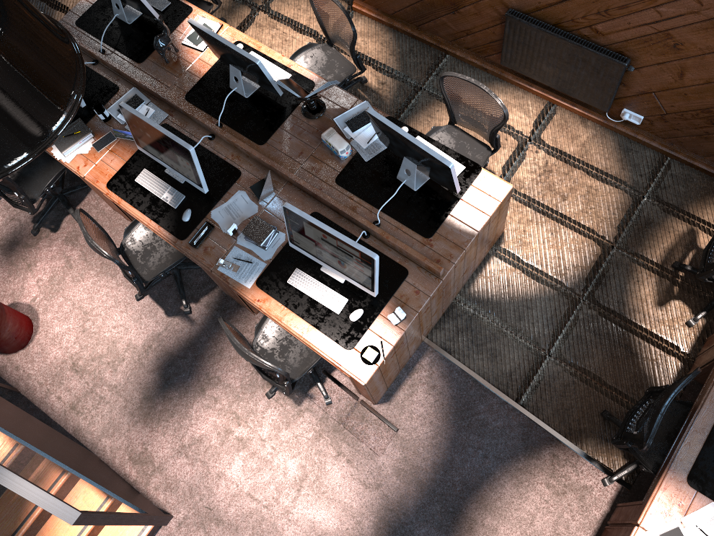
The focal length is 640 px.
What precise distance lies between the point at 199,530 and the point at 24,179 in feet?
10.5

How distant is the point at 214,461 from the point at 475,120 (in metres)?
3.19

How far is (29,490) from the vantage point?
335 centimetres

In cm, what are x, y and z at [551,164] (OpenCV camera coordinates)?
(162, -86, 531)

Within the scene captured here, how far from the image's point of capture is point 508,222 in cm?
517

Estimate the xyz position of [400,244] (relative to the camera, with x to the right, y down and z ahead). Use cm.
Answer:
(29, -16, 430)

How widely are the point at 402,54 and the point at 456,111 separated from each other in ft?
4.64

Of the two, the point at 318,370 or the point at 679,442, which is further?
the point at 318,370

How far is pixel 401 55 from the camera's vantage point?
5932mm

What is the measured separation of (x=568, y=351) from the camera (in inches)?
186

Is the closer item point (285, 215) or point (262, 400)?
point (285, 215)

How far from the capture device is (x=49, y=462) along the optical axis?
157 inches

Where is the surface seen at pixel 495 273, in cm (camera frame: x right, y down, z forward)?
(109, 4, 502)

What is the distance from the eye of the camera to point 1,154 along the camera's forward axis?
3.95 feet

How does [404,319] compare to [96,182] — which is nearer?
[404,319]

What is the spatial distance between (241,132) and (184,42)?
3.43 feet

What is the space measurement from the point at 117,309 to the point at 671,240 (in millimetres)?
4465

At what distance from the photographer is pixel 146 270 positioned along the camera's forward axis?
4.89m

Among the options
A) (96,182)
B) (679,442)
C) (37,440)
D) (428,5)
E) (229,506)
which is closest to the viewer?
(679,442)

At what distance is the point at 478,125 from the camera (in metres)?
4.81

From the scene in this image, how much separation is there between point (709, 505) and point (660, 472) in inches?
11.2

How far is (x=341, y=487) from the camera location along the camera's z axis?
4559 mm

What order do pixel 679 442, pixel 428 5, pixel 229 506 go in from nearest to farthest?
pixel 679 442 < pixel 229 506 < pixel 428 5
